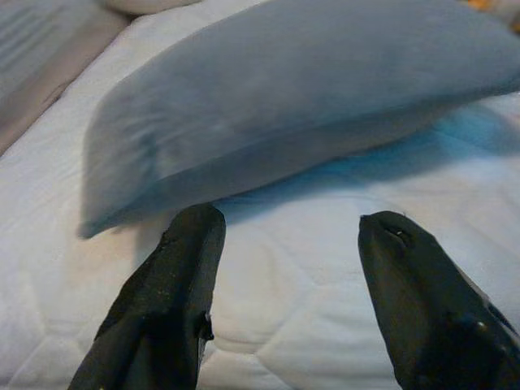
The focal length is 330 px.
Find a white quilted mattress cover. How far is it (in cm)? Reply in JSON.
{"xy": [295, 325], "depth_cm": 28.5}
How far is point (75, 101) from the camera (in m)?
0.71
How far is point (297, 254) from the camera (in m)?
0.31
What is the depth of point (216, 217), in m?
0.09
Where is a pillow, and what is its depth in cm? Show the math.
Pixel: (289, 85)
Edge pixels: (85, 155), (488, 17)
Apparent size = √((488 − 85)² + (155 − 17)²) = 426 px
True size ≈ 36.9 cm
Depth = focal length × true size ÷ apparent size = 330 × 36.9 ÷ 426 = 28.6 cm
